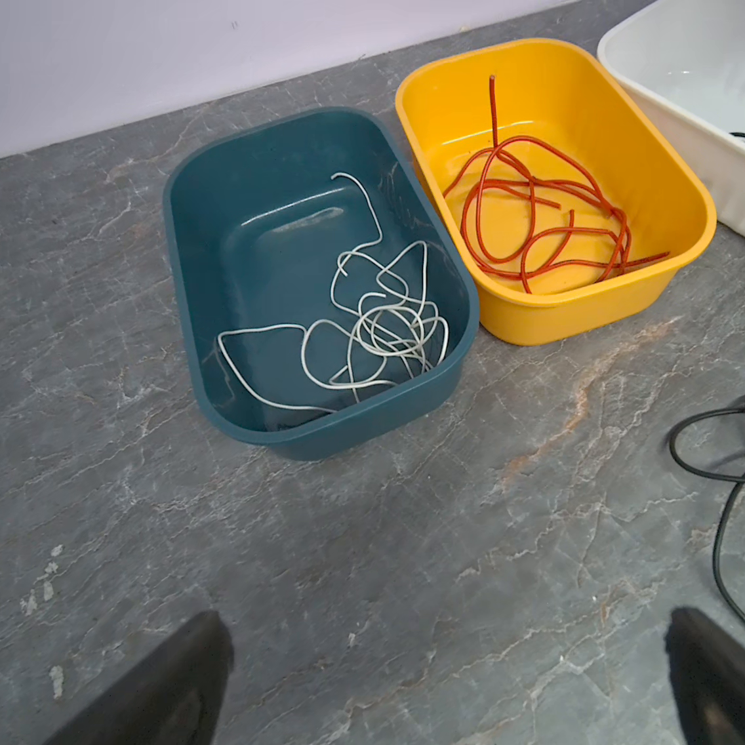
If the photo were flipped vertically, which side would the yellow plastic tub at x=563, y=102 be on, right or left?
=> right
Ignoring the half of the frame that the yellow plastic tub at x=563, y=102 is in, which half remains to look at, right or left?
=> left
